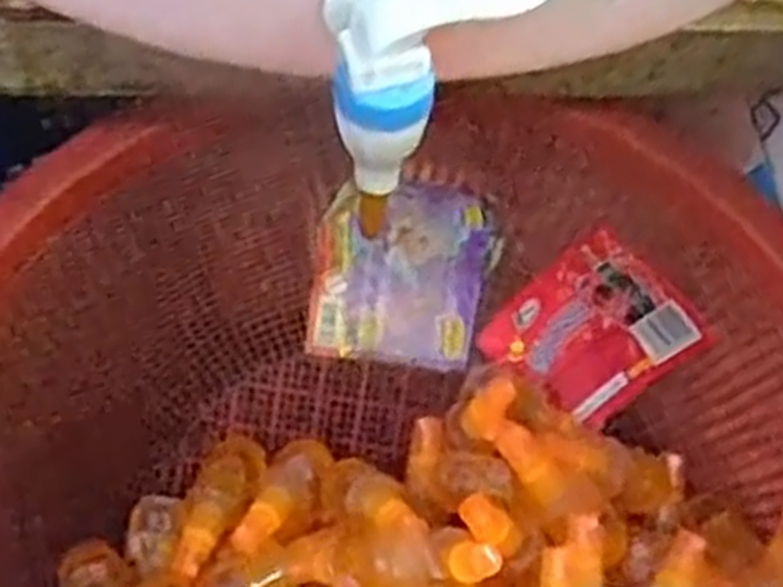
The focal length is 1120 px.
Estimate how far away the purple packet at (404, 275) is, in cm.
59.8
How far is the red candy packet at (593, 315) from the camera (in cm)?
58.3
